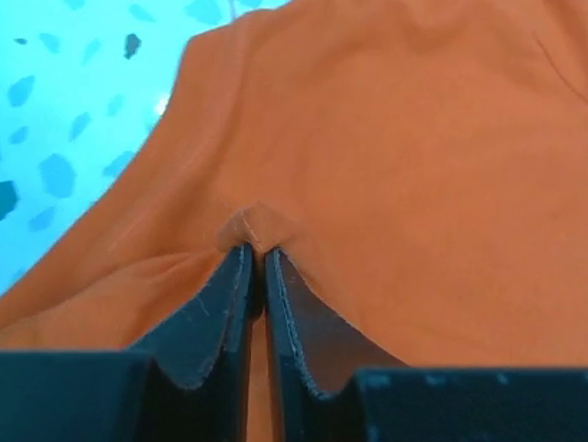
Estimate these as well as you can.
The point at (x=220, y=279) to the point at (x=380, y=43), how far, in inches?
6.7
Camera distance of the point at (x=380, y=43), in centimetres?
25.1
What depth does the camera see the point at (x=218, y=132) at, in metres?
0.240
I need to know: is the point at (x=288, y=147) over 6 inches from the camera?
Yes
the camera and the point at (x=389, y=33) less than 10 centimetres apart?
No
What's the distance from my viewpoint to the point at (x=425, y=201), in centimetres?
24.6
